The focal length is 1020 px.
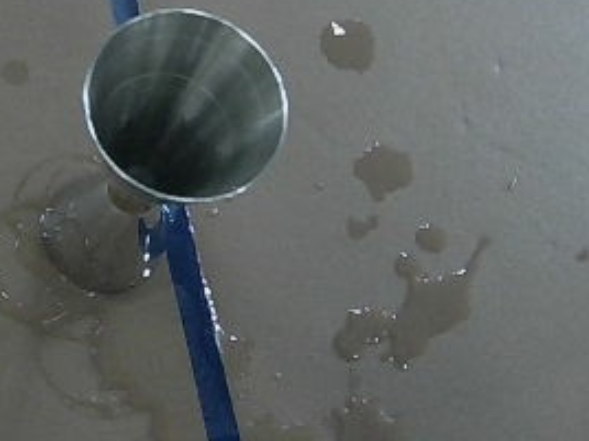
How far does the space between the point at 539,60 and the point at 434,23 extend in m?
0.044

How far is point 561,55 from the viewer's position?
1.364 ft

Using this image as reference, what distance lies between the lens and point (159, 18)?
23.2 cm

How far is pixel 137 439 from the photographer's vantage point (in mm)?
320

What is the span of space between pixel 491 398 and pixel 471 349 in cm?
1.7

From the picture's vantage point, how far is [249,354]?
1.116ft

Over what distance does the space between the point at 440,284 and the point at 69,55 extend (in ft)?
0.497

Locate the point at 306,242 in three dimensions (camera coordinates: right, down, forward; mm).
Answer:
(4, 7, 357)

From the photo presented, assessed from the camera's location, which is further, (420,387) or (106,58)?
(420,387)

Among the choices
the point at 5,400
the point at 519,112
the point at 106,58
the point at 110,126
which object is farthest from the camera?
the point at 519,112

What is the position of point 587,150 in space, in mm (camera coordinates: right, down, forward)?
(109, -27, 407)

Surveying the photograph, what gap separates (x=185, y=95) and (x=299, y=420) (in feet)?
0.434

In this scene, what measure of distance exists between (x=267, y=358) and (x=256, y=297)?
0.066 ft

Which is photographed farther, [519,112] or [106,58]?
[519,112]

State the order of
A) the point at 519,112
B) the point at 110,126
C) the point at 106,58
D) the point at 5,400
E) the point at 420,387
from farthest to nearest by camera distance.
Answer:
the point at 519,112, the point at 420,387, the point at 5,400, the point at 110,126, the point at 106,58

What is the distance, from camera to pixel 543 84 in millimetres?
409

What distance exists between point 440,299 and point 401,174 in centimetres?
4.6

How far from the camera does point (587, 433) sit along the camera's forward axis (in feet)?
1.224

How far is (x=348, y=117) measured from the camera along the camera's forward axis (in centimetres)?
37.7

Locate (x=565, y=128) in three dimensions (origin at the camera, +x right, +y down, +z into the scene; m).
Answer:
(0.102, -0.036, 0.406)

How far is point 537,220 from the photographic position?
1.282 feet

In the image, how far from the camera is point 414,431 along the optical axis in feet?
1.155
